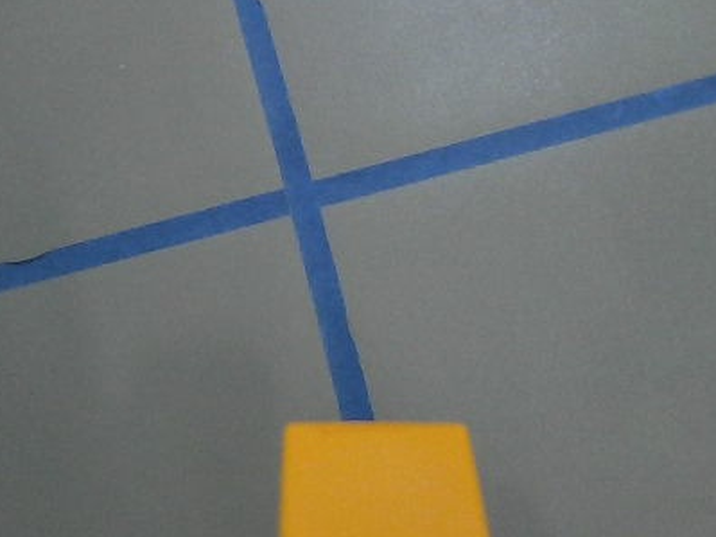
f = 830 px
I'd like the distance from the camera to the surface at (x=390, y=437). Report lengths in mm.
Approx. 158 millimetres
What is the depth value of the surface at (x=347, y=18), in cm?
Approx. 29.8 centimetres
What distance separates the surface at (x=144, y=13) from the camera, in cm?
Approx. 30.3 centimetres
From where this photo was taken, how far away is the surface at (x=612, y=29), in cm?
Approx. 29.3 centimetres
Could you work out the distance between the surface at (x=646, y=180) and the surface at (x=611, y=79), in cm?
Approx. 3.8 centimetres
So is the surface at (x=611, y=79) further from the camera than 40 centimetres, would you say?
No
